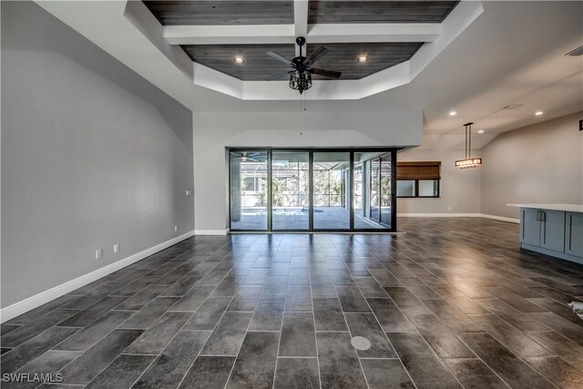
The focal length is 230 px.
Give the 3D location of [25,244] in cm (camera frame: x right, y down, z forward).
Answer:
(-278, 52, 238)

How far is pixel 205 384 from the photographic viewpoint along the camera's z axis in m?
1.50

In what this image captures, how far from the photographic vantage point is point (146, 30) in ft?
10.2

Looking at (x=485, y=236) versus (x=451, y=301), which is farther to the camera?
(x=485, y=236)

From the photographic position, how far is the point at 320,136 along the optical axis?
20.1 ft

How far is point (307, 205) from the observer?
6625 millimetres

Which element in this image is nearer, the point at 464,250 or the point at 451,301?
the point at 451,301

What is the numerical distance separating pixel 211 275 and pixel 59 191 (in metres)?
2.13

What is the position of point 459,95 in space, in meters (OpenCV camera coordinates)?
(3.69, -2.18, 5.00)

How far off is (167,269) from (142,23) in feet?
11.6

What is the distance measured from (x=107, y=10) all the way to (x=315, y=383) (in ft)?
13.9

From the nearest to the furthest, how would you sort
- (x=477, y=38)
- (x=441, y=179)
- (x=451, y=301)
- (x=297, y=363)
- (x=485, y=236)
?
(x=297, y=363), (x=451, y=301), (x=477, y=38), (x=485, y=236), (x=441, y=179)

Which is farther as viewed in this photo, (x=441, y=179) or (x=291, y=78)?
(x=441, y=179)

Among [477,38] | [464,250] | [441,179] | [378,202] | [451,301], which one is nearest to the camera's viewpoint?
[451,301]

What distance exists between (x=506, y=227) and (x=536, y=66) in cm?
552

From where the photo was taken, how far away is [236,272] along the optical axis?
3508 millimetres

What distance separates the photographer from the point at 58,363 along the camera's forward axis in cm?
169

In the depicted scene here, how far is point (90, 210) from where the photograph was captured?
3.12 metres

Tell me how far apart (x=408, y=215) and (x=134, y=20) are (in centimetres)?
1027

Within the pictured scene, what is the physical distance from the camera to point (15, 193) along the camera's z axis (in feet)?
7.57

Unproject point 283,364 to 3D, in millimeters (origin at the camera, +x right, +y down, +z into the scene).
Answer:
(-57, 1254, 1675)

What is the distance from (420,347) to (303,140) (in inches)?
202

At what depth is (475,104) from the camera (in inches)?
219
